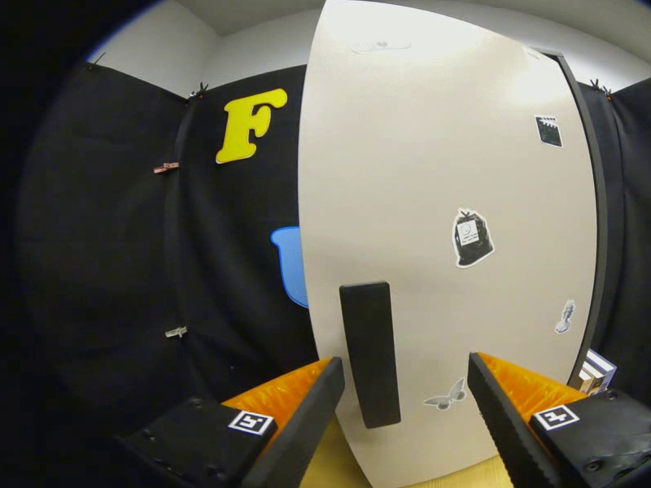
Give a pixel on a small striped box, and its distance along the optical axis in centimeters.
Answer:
(593, 372), 26.2 centimeters

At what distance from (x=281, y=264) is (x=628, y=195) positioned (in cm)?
130.4

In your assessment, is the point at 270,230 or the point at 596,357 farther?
the point at 270,230

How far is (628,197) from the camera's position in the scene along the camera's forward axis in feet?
1.582

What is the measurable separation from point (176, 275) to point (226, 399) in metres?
0.540

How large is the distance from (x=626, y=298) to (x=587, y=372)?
644 millimetres

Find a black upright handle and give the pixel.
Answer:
[370,354]

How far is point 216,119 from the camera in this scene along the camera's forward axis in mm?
820

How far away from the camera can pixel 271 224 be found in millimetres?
791

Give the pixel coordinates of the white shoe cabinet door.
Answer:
(439, 212)

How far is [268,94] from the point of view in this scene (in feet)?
2.516

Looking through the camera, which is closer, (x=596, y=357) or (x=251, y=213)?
(x=596, y=357)

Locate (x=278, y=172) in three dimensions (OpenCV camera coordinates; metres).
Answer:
(-0.151, -0.243, 0.774)

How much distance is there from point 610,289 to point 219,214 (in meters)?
1.463

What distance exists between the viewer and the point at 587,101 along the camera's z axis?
508 millimetres

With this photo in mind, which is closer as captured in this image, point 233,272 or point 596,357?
point 596,357

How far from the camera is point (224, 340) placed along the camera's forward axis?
82.2 centimetres

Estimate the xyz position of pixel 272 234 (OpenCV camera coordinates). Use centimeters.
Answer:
(-16.3, -3.2, 79.7)

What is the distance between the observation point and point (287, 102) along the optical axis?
75.2 cm

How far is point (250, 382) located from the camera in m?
0.818
